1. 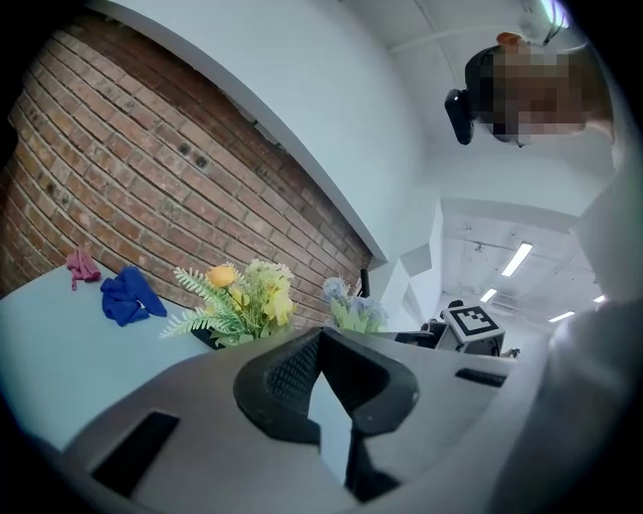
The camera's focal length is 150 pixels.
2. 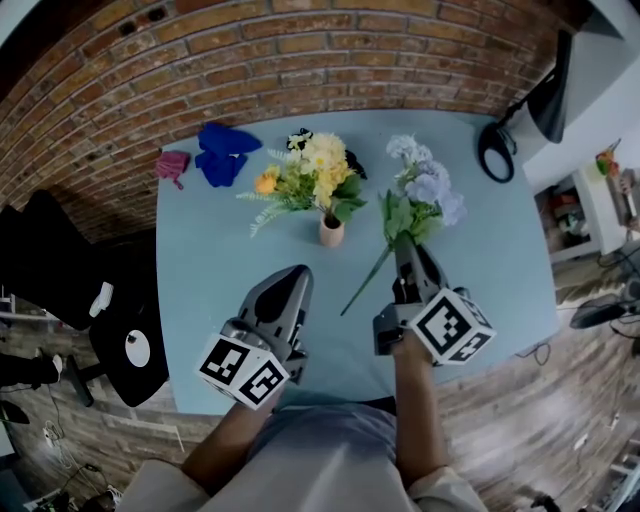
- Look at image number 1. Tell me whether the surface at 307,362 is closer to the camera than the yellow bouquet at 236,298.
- yes
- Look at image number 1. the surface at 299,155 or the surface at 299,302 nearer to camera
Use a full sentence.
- The nearer to the camera, of the surface at 299,155 and the surface at 299,302, is the surface at 299,155.
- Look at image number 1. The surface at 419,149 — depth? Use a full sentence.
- The z-distance from the camera to the surface at 419,149 is 1.142 m.
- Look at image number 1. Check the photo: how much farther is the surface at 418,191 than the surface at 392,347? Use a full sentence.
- The additional distance from the camera to the surface at 418,191, beyond the surface at 392,347, is 0.996 m.
